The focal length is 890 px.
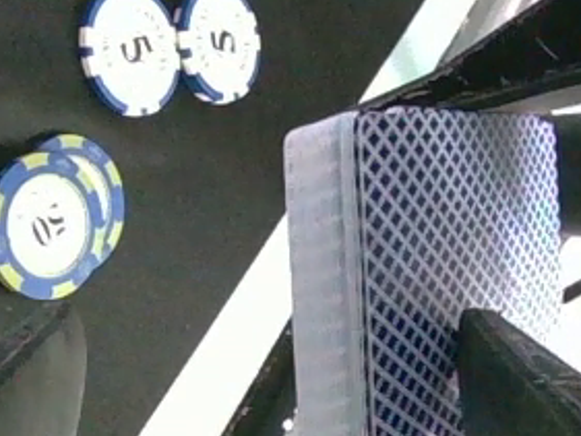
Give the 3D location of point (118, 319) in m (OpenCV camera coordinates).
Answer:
(-0.052, 0.031, 0.269)

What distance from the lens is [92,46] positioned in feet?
0.842

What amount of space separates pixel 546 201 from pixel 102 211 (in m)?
0.128

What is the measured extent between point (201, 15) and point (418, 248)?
174mm

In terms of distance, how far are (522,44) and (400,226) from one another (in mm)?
40

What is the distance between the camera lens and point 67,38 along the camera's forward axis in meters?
0.253

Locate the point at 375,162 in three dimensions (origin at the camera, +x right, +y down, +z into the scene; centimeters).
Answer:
(1.2, -0.8, 13.0)

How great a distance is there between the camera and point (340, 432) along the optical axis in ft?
0.434

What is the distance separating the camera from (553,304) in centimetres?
18.7

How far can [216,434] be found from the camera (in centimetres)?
30.8

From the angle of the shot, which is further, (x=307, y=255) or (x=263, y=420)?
(x=263, y=420)

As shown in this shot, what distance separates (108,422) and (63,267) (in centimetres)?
5.3

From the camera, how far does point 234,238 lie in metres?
0.316

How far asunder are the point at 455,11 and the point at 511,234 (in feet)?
1.046

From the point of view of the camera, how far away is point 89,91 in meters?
0.260

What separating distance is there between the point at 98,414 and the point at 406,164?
6.34 inches

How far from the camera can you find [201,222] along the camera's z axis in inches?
11.83

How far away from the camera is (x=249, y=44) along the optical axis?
0.311m

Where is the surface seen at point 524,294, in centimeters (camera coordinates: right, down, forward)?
(4.5, 1.5, 17.4)
